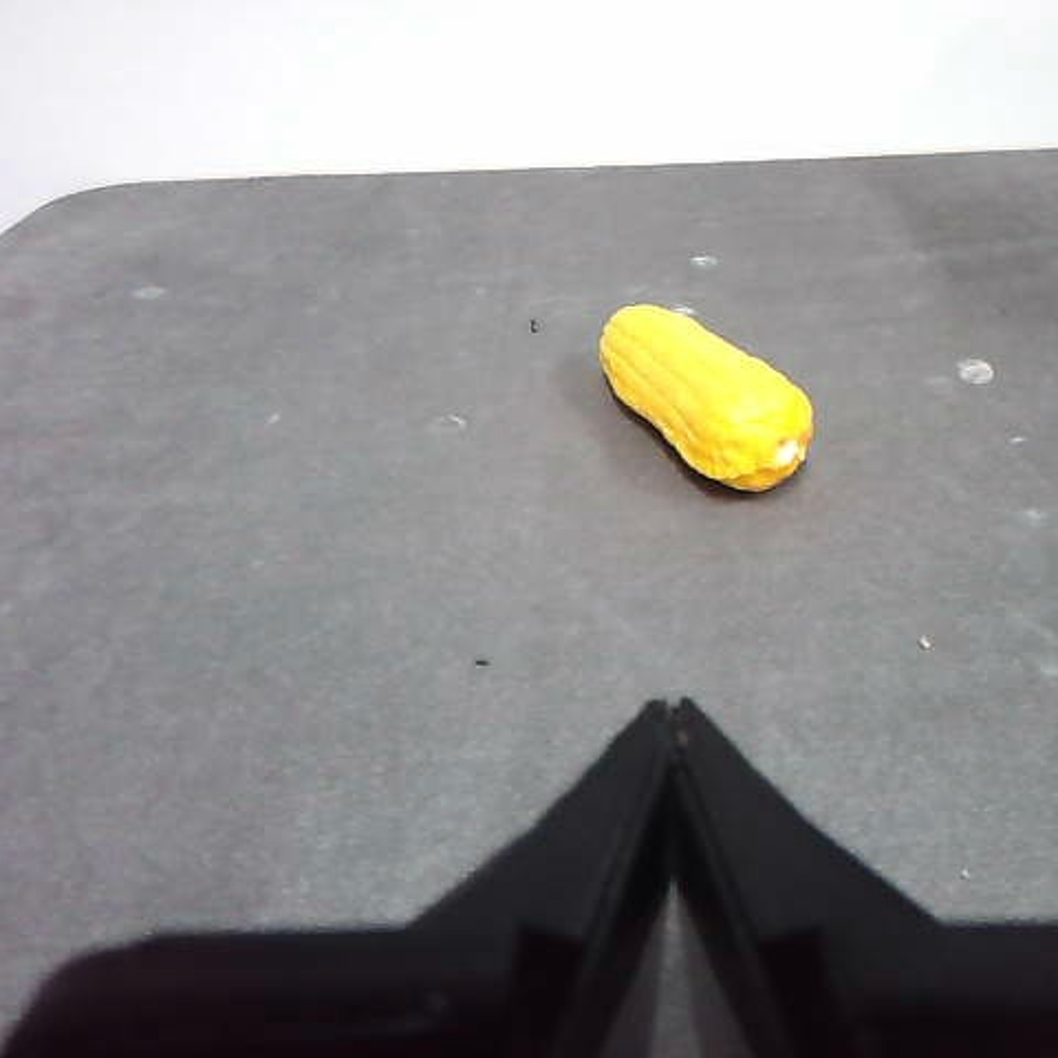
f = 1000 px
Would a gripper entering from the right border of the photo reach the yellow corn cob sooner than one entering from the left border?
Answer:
Yes.
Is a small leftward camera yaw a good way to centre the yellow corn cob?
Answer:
No.
